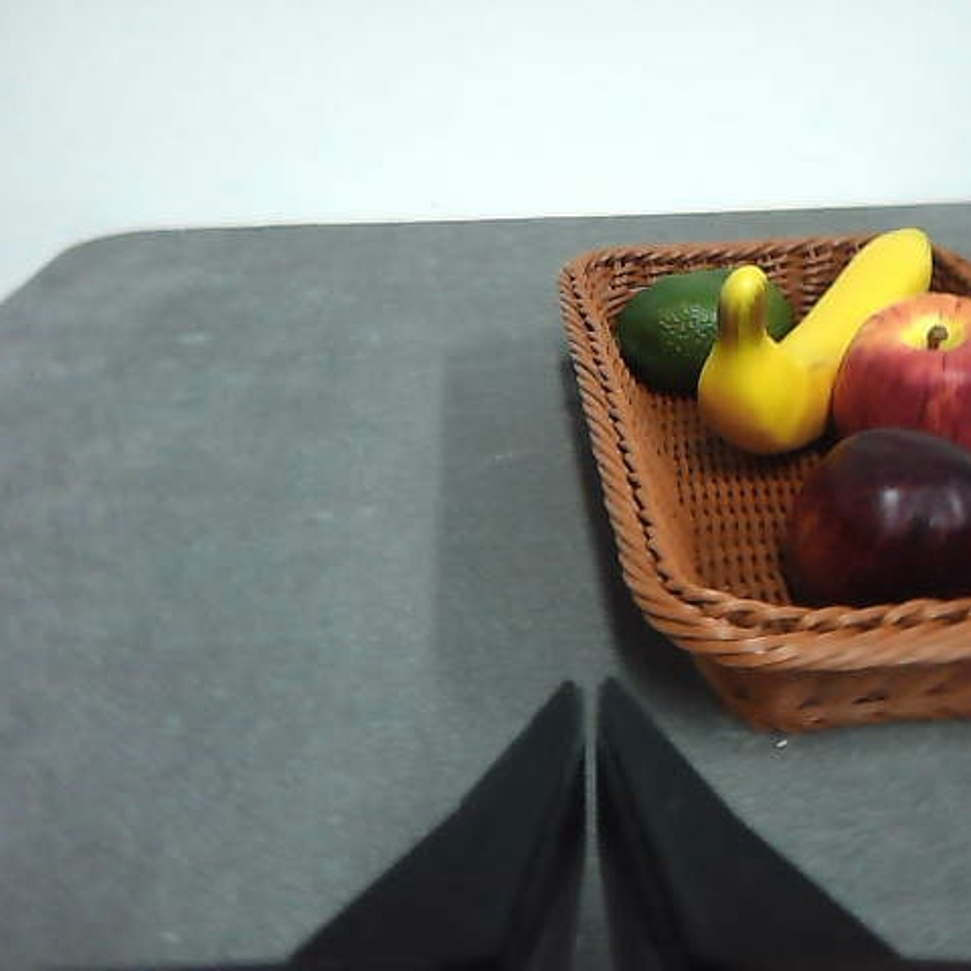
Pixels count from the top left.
Keeping the gripper still, would the green avocado at x=680, y=324 need to go left to be in line with it? (yes/no)
yes

is the robot's hand on the left or right of the red apple at x=937, y=371 in this shot?
left

The wicker basket at x=668, y=528 won't move. To reach it, does the yellow banana at x=820, y=332 go up or down in the image?
down

In the photo, does the green avocado at x=680, y=324 lie right or left of the plum at x=895, y=516?
left

In which horizontal direction must the wicker basket at x=668, y=528 be translated to be centred in the frame?
left

Right or left — which way should the gripper go to back away from the yellow banana at x=820, y=332?
left

do the fingertips overshoot the red apple at x=937, y=371 when the gripper goes 9 cm forward? (yes/no)
no

